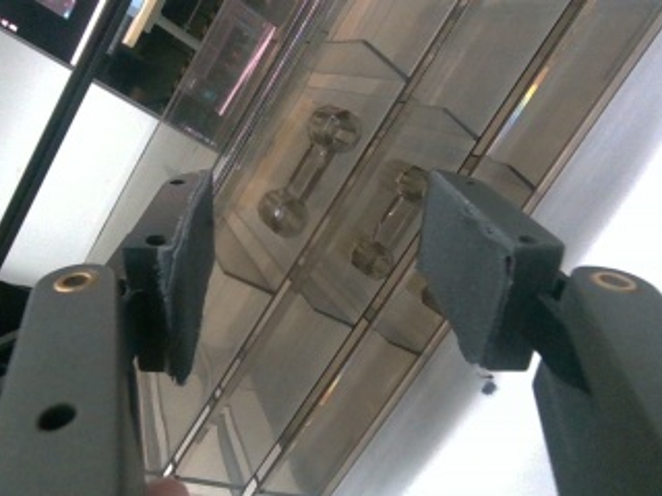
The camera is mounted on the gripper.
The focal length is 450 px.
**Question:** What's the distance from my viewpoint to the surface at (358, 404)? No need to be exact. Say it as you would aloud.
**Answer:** sixteen centimetres

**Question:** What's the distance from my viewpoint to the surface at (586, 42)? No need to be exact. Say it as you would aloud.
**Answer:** fourteen centimetres

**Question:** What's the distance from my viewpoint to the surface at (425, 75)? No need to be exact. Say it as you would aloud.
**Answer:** thirteen centimetres

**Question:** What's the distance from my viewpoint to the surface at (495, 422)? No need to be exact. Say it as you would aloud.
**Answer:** fourteen centimetres

